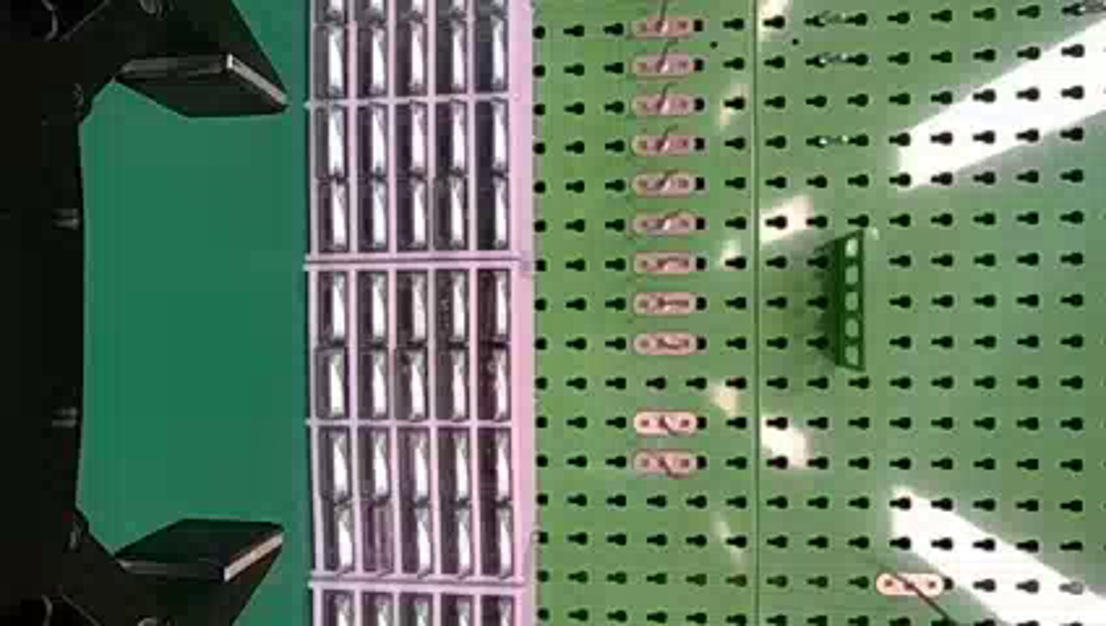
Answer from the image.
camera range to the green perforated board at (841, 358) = 669 mm.
